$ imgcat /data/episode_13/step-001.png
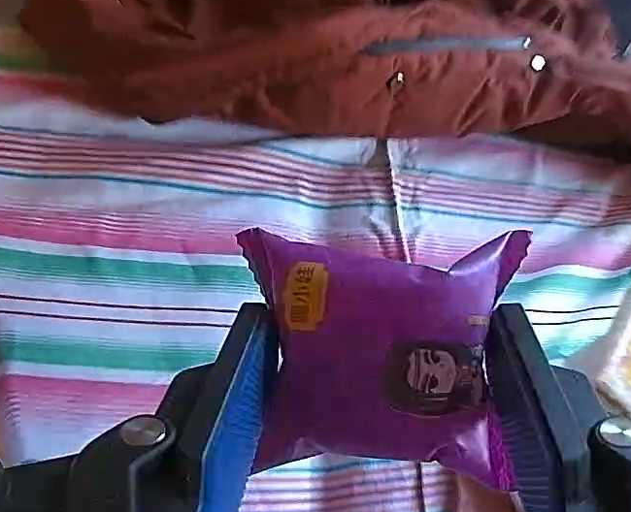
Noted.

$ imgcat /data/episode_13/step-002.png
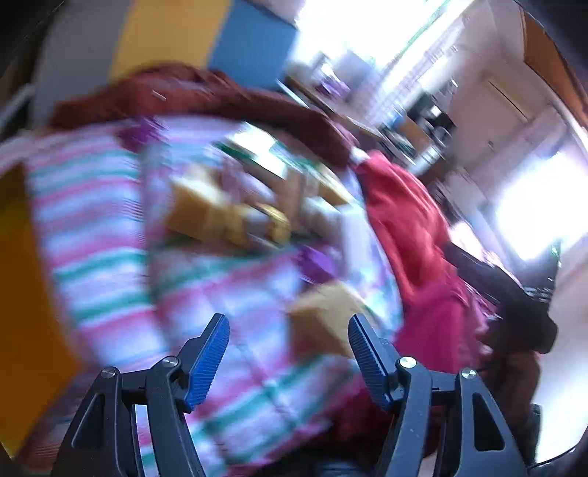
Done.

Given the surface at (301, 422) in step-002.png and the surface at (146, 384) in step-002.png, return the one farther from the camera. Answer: The surface at (301, 422) in step-002.png.
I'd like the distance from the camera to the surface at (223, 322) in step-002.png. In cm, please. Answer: 10 centimeters.
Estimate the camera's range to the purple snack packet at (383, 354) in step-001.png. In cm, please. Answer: 12 centimeters.
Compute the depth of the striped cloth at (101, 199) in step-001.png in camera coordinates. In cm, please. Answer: 30 centimeters.
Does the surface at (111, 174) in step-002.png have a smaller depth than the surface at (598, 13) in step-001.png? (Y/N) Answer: Y.
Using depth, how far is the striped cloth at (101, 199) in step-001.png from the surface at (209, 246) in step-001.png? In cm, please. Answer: 6 centimeters.
